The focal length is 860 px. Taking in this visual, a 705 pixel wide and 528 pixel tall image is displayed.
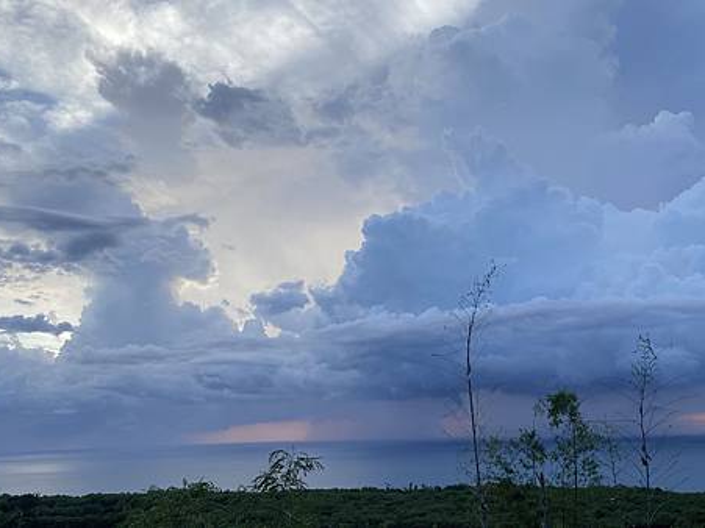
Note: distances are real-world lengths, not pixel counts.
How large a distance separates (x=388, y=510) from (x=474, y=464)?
44.7m

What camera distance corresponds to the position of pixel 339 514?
62.4 meters

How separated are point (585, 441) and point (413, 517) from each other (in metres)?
30.5

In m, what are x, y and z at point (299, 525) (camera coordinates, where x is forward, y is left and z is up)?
(21.17, 1.31, -6.46)

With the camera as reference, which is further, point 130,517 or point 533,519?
point 533,519

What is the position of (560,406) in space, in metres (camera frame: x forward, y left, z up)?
(31.85, -7.71, -5.30)

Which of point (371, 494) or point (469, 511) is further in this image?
point (371, 494)

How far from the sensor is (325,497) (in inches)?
2817

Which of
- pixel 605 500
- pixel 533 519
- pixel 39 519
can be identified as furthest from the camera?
pixel 39 519

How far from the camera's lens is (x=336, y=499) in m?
71.8

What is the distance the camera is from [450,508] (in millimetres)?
64770

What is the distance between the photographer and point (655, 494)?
6215cm

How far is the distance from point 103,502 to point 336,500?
21.0 meters

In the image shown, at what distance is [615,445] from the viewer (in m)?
32.5

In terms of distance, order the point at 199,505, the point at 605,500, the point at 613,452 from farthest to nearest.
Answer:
the point at 605,500
the point at 613,452
the point at 199,505

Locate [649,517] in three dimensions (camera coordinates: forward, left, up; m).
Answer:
(26.88, -9.29, -7.94)

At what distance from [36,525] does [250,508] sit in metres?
49.1

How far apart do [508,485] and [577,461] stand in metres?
3.91

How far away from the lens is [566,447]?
33585 mm

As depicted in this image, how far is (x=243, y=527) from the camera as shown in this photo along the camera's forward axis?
22398 millimetres

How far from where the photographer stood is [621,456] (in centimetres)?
3186

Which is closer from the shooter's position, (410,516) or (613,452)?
(613,452)

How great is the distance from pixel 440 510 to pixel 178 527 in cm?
4661
